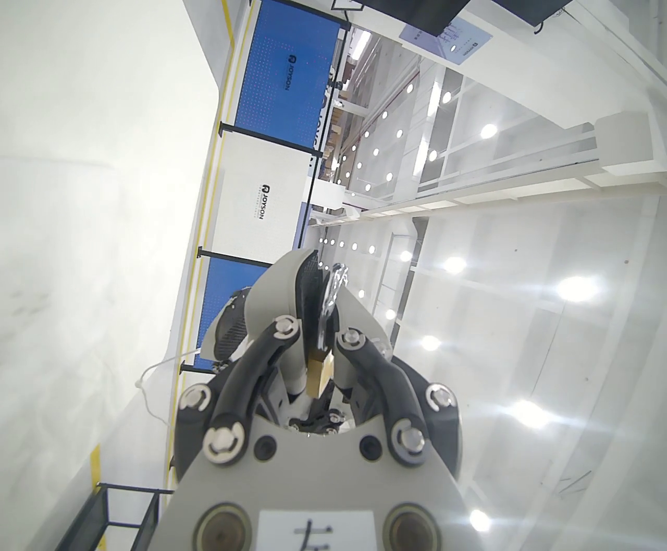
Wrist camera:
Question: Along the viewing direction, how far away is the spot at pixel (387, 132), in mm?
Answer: 8675 mm

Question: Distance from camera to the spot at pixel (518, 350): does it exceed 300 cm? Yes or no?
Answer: yes

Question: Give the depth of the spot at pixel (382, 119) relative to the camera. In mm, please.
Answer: 8900 mm

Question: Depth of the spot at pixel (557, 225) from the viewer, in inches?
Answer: 170.6 in

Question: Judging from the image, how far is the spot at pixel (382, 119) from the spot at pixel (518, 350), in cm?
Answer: 846.2 cm

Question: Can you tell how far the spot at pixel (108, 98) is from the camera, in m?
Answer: 0.201 m

